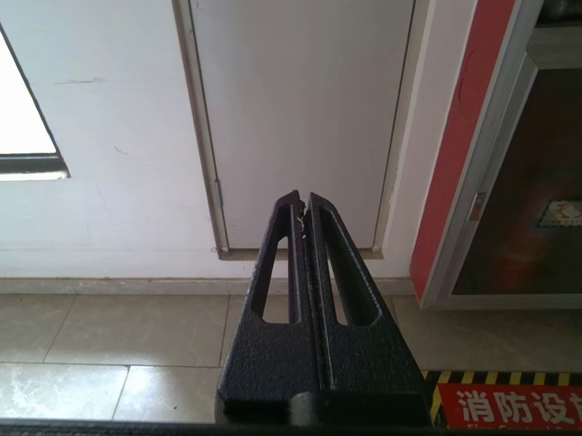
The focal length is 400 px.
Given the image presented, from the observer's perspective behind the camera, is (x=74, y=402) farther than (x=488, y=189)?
Yes

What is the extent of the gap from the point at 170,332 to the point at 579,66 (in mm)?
1342

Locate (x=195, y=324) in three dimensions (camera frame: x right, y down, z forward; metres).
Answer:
(-0.344, 0.386, 1.414)

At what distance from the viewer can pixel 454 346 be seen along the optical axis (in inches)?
52.10

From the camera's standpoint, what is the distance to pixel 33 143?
1.199 metres

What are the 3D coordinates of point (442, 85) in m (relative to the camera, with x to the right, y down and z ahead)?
(0.367, -0.321, 0.981)

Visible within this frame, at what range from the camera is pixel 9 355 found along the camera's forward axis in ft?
4.409

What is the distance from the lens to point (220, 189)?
1246 millimetres

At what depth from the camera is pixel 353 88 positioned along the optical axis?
1027mm

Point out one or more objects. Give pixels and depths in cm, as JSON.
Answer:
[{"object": "red floor sign", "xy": [534, 405], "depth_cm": 117.4}]

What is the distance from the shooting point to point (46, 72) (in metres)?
0.978

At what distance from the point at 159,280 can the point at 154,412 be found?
48.2 centimetres

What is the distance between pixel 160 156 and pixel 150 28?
35.2 cm

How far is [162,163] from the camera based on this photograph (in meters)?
1.152

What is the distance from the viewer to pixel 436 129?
105.9cm

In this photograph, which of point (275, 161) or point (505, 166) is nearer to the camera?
point (505, 166)

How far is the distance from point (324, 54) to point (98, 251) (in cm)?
103.5

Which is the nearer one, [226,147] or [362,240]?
[226,147]
